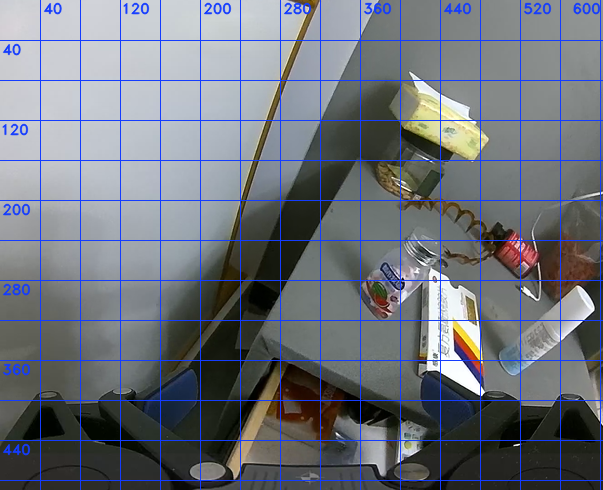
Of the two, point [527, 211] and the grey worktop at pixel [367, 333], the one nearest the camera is the grey worktop at pixel [367, 333].
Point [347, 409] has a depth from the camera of 0.33 m.
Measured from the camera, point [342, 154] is 0.59 m away.
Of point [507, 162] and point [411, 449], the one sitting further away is point [507, 162].
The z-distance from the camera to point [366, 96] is 0.52 m.
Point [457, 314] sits 0.32 m from the camera.
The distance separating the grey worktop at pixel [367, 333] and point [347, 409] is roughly 0.12 m.
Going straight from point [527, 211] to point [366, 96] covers 0.36 m.
